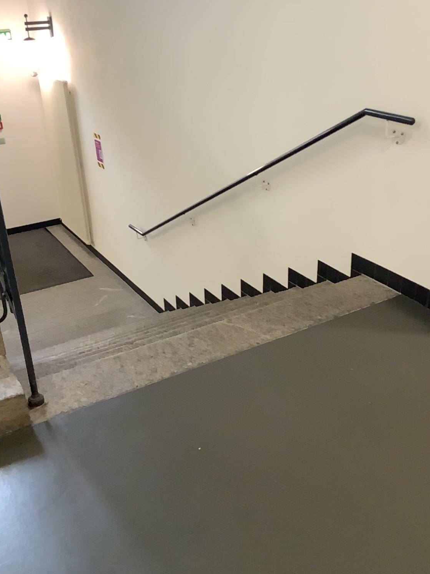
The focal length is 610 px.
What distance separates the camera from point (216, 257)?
483 cm

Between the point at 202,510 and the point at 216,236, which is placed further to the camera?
the point at 216,236

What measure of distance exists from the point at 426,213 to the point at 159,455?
168 cm

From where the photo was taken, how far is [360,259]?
11.1 ft

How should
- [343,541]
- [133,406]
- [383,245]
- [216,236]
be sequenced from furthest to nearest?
[216,236] > [383,245] > [133,406] > [343,541]

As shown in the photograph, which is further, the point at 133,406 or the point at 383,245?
the point at 383,245

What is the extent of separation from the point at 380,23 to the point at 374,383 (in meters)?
1.65

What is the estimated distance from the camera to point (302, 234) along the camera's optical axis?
3783 millimetres

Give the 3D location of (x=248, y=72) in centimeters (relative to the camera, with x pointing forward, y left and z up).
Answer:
(383, -21, 135)

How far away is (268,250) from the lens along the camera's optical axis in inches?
164

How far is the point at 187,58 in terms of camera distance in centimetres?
446

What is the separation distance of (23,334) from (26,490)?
25.0 inches

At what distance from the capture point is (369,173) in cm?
313

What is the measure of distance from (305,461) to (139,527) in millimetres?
599

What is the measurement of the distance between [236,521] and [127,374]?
91 cm

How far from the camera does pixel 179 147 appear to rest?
16.1 ft

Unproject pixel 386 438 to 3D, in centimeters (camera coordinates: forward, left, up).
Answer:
(216, -61, -54)

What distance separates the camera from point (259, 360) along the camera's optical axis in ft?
8.74

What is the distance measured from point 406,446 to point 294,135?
6.78 feet

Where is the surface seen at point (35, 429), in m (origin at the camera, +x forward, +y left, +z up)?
(2.29, 0.66, -0.53)

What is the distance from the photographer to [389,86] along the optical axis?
9.38ft

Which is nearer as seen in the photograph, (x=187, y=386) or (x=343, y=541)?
(x=343, y=541)

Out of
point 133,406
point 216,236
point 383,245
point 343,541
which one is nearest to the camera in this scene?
point 343,541
